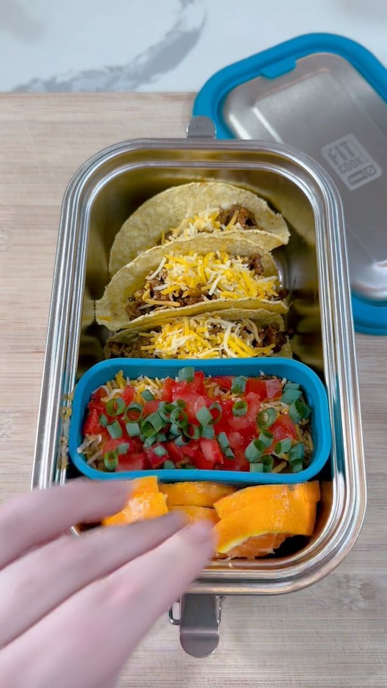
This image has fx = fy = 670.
Q1. distance camera the orange slice @ (266, 512)
I need it in mm. A rough figure will do. Reply in plain English.
A1. The depth of the orange slice @ (266, 512) is 289 mm.

Q2. What distance is there between the orange slice @ (266, 512) and the blue silicone cup @ (207, 368), in mm? A rough figure will do. Reply in plain English.
A2. A string stretched from the orange slice @ (266, 512) to the blue silicone cup @ (207, 368) would measure 77 mm.

Q3. I'd like the distance from the camera to the stainless steel lunch container @ (309, 328). I need it in mm. A rough figure will do. Reply in plain English.
A3. From the lens, the stainless steel lunch container @ (309, 328) is about 361 mm away.

Q4. What is the depth value of the spot at pixel (341, 308), in mm? A rough figure will do. Reply in plain English.
A4. Seen from the camera, the spot at pixel (341, 308) lies at a depth of 330 mm.

Q5. Which one is closer up, the spot at pixel (2, 149) or the corn tortilla shell @ (151, 264)? Reply in plain English.
A5. Of the two, the spot at pixel (2, 149) and the corn tortilla shell @ (151, 264), the one nearest the camera is the corn tortilla shell @ (151, 264).

Q6. what is distance of the blue silicone cup to the camera
I need it in mm. A rough figure will do. Reply in plain English.
A6. The camera is separated from the blue silicone cup by 330 mm.

Q7. In this picture, how far from the camera is the spot at pixel (20, 312), in mm? A rough figure will do. Reply in plain English.
A7. Relative to the camera, the spot at pixel (20, 312) sits at a depth of 387 mm.

Q8. what is distance of the spot at pixel (204, 169) to the camera
I need it in mm. A rough figure will do. Reply in plain English.
A8. The spot at pixel (204, 169) has a depth from the camera of 373 mm.

